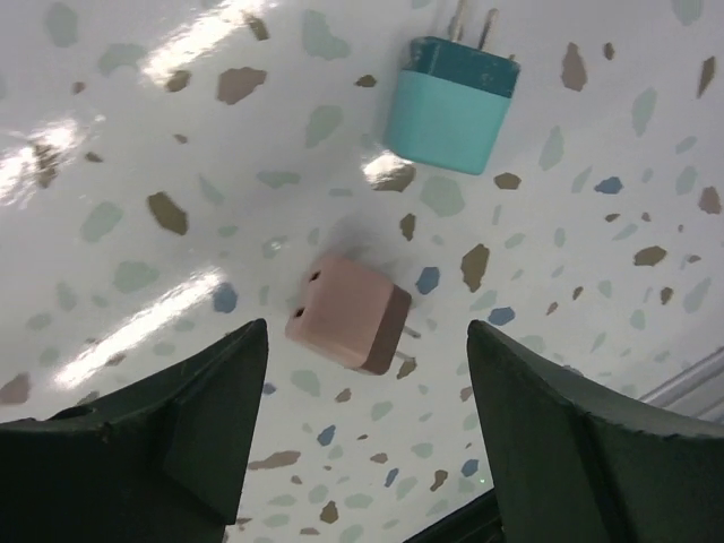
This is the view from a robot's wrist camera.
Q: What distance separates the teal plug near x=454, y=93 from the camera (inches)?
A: 6.5 inches.
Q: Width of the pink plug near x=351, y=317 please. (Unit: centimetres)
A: 4.9 centimetres.
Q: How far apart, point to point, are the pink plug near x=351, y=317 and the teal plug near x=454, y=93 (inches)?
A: 3.9 inches.
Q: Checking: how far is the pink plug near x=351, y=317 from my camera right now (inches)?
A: 7.6 inches.
